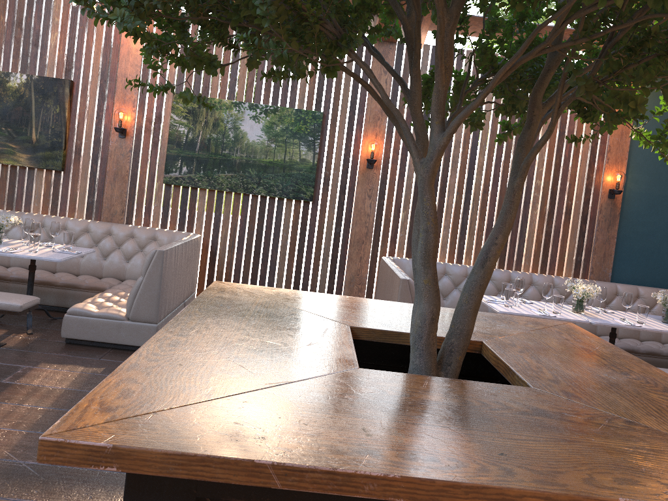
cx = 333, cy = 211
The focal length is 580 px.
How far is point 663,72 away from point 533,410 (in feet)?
3.15

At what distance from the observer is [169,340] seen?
1733 mm

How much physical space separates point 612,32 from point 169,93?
5.47 m

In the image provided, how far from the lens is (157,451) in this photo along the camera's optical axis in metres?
1.05

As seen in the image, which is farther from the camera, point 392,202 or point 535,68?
point 392,202

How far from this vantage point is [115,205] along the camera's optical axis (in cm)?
637

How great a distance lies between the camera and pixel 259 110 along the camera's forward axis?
248 inches

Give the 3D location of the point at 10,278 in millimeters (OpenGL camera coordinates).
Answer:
(-3142, -647, -5599)

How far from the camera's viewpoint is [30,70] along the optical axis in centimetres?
629

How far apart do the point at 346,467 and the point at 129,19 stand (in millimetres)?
1441

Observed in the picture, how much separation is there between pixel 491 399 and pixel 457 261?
504 centimetres

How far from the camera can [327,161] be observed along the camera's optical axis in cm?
641

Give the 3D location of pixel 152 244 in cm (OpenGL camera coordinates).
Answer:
(-193, -35, -616)

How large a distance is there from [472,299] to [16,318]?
4.77 metres

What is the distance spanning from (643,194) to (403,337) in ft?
18.0

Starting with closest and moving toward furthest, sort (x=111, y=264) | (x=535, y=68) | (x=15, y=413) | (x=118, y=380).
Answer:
(x=118, y=380)
(x=535, y=68)
(x=15, y=413)
(x=111, y=264)

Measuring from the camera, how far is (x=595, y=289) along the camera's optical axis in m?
5.17

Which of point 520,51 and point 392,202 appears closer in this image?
point 520,51

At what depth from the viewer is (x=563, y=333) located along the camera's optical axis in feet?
8.44

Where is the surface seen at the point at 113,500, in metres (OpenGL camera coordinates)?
(-0.99, -1.30, -2.59)

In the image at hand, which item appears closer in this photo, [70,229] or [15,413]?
[15,413]

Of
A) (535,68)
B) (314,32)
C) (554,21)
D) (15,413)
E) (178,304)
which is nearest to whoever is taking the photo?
(314,32)

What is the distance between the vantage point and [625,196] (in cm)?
656
